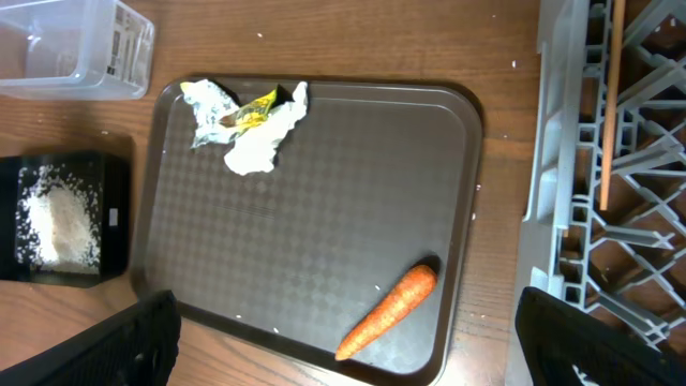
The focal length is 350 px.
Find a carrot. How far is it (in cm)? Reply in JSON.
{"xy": [415, 285], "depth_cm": 31.8}
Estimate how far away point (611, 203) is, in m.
0.288
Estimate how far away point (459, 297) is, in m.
0.330
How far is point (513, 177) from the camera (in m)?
0.320
